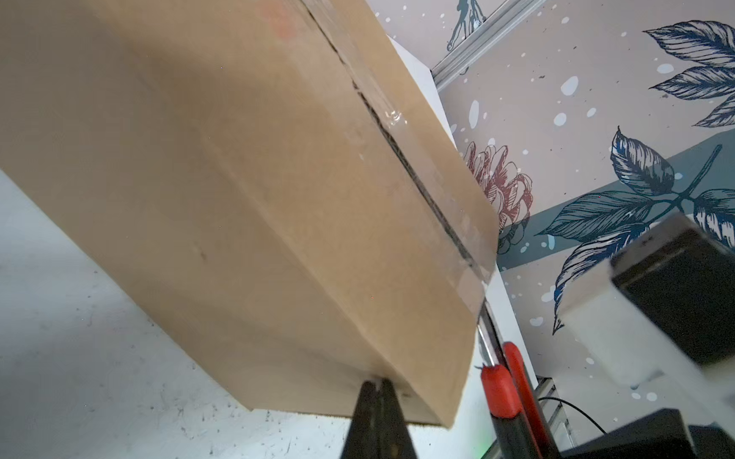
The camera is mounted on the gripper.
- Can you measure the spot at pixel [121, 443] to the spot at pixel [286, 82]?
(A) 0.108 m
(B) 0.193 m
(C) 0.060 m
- B
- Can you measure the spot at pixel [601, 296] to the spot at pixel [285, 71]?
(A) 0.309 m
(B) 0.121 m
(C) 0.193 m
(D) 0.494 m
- B
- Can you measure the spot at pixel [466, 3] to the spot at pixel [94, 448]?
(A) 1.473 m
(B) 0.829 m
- B
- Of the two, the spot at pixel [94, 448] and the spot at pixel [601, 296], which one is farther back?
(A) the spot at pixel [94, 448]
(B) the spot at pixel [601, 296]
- A
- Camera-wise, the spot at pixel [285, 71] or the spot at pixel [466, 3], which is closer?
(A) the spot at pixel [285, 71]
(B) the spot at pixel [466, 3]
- A
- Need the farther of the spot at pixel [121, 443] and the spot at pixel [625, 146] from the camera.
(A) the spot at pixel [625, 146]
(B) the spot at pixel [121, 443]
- A
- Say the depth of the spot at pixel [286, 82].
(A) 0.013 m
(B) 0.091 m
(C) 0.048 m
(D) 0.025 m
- B
